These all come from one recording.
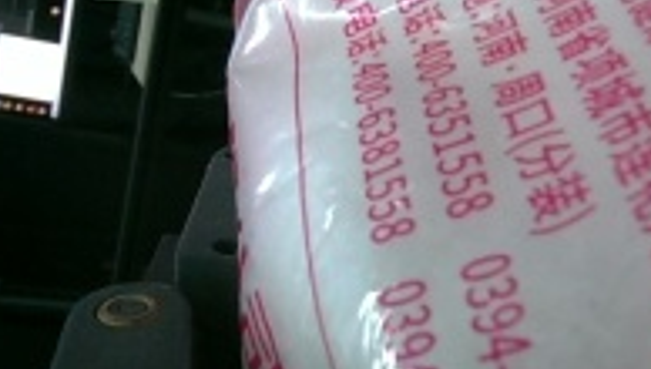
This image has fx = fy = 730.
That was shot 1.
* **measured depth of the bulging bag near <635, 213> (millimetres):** 65
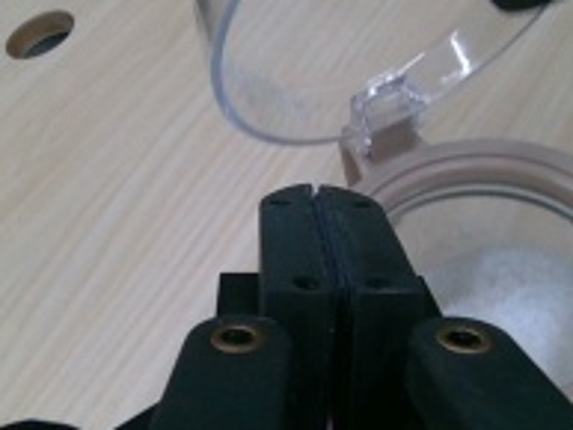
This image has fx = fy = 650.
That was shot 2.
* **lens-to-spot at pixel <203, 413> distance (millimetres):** 62
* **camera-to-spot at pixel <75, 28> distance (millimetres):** 421
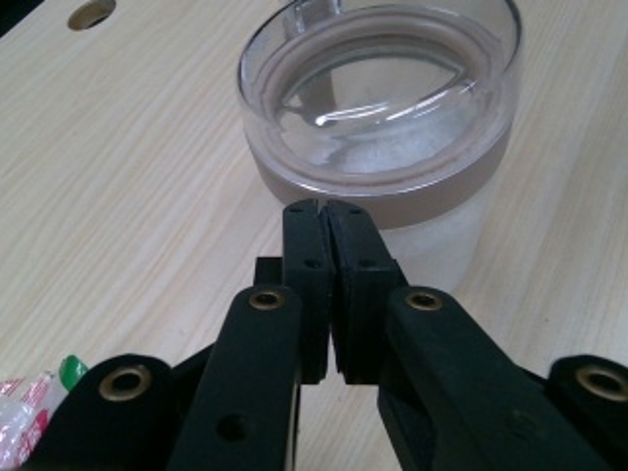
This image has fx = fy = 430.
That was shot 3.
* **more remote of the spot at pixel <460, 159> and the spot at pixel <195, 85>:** spot at pixel <195, 85>
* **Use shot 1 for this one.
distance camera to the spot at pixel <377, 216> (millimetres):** 76
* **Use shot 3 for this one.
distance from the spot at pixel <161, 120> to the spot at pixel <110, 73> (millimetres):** 85
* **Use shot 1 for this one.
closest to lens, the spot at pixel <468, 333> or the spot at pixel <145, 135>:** spot at pixel <468, 333>
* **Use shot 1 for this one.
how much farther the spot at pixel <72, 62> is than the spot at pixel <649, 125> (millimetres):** 1775
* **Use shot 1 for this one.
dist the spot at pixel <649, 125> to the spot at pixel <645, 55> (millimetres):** 9
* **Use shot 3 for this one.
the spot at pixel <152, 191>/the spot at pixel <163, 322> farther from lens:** spot at pixel <152, 191>
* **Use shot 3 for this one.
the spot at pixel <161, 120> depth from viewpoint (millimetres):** 282
